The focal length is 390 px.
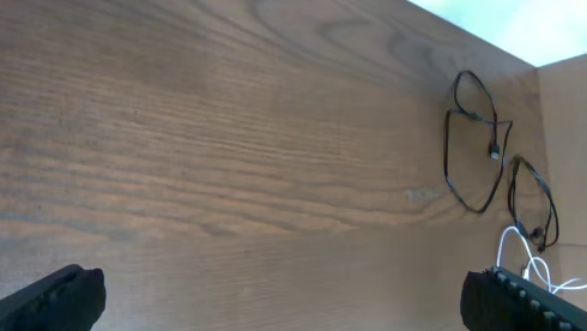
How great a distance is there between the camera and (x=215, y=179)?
0.374 meters

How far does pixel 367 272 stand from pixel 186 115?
293mm

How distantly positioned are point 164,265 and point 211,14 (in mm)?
246

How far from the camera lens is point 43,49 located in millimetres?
293

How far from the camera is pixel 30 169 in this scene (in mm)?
280

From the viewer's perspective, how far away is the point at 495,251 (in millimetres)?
701

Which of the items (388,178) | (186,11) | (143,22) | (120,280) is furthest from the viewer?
(388,178)

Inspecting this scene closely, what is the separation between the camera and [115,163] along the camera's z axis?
31.8cm

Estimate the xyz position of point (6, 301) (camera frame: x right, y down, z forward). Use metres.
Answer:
(-0.054, 0.026, 0.072)

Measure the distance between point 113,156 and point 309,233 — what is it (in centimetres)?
22.3

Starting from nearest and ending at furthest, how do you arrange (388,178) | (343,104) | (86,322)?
(86,322), (343,104), (388,178)

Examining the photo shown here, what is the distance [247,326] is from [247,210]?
111 mm

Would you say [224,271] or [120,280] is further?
[224,271]

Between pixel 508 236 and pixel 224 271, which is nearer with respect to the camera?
pixel 224 271

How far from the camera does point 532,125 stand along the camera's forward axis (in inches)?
34.32

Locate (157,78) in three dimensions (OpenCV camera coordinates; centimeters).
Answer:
(-12.3, -7.9, 34.7)

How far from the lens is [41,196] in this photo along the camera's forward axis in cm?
28.3

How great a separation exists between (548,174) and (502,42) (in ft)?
1.081

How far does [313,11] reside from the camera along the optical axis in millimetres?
481

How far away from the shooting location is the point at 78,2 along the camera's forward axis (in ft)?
1.020

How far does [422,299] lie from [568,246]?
1.730ft

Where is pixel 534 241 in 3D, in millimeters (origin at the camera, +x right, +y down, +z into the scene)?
(495, 156, 808)

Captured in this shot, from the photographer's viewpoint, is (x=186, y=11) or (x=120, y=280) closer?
(x=120, y=280)
